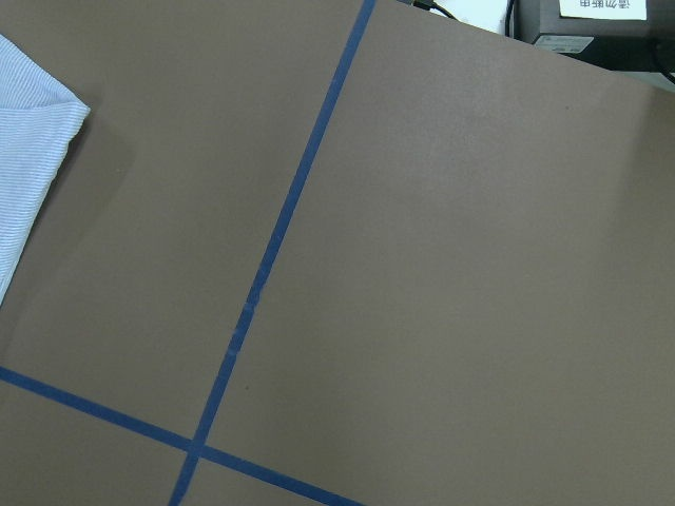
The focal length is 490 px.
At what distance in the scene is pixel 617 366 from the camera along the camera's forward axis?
382mm

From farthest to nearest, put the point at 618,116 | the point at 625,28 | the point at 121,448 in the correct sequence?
1. the point at 625,28
2. the point at 618,116
3. the point at 121,448

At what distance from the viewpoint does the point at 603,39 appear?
0.450 metres

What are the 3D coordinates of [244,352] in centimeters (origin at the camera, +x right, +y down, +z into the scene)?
(-7.5, 8.0, 38.5)

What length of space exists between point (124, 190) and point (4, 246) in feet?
0.324

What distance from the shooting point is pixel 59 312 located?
390mm

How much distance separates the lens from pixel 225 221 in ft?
1.300

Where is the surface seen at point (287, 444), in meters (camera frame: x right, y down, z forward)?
(-0.040, 0.150, 0.378)

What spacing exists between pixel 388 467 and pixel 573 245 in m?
0.229

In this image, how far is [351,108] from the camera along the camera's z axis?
0.405 meters

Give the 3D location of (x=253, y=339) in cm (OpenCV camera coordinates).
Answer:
(-6.7, 7.0, 38.6)

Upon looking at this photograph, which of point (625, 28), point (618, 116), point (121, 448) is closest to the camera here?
point (121, 448)

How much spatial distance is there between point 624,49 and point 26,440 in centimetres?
62.6

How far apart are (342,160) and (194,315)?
0.567ft

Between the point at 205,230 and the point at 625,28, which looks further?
the point at 625,28

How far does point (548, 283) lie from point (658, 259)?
0.091 m

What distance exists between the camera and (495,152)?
0.401m

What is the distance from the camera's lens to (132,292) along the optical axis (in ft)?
1.284

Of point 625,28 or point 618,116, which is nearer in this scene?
point 618,116

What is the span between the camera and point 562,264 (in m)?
0.391

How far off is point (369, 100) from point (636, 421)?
33.1 centimetres

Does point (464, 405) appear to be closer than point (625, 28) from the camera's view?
Yes

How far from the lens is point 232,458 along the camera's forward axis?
37.7 cm
